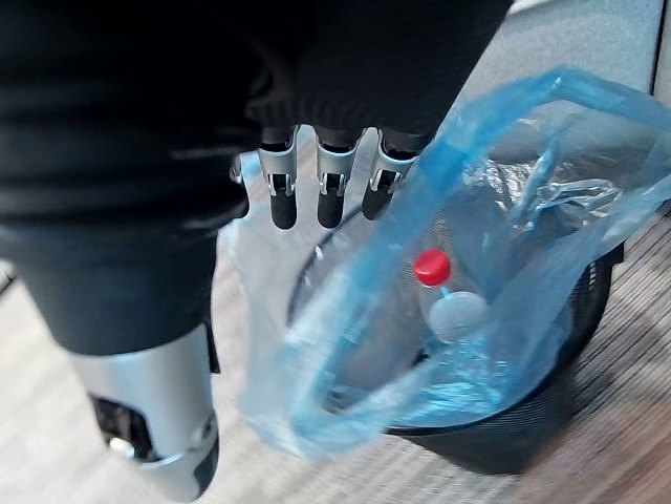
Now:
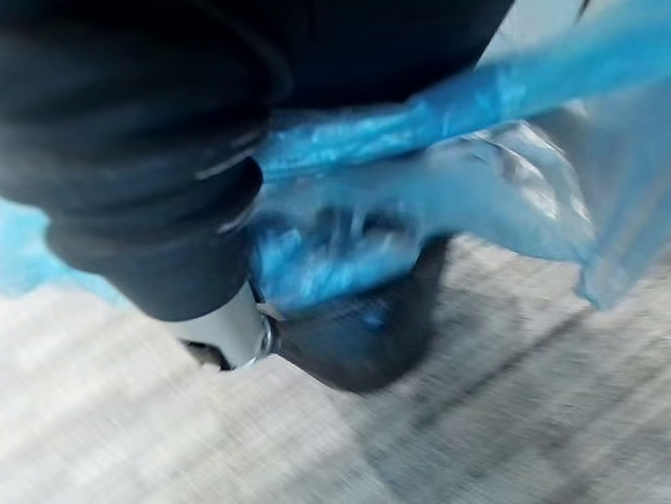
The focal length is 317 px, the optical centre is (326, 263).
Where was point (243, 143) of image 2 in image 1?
on the gripper
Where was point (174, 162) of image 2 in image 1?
on the gripper
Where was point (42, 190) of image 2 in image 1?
moved
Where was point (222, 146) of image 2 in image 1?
on the gripper
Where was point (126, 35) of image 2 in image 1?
on the gripper
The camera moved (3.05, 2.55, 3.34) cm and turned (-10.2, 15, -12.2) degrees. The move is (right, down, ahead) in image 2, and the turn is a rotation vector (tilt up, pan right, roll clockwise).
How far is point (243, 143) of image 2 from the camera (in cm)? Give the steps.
Match in image 1: it moves with the camera, so can't triangulate
Estimated depth ≈ 9.1 cm
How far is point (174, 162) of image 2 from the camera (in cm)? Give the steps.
Match in image 1: it moves with the camera, so can't triangulate
Estimated depth ≈ 8.4 cm
